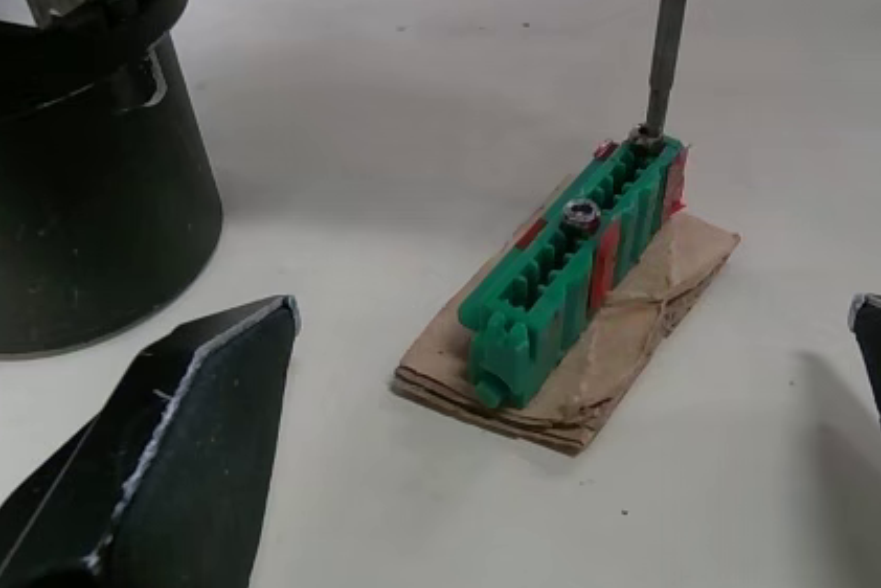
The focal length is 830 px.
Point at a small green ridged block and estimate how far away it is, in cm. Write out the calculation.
Location: (528, 310)
Edge pixels: (528, 231), (605, 291)
Size in pixels = √((605 - 528)² + (291 - 231)²) = 98 px
Actual size ≈ 1.3 cm
Depth = focal length × actual size / size in pixels = 830 × 1.3 / 98 = 11.0 cm
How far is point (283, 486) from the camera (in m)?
0.098
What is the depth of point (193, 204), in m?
0.121
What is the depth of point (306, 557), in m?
0.090
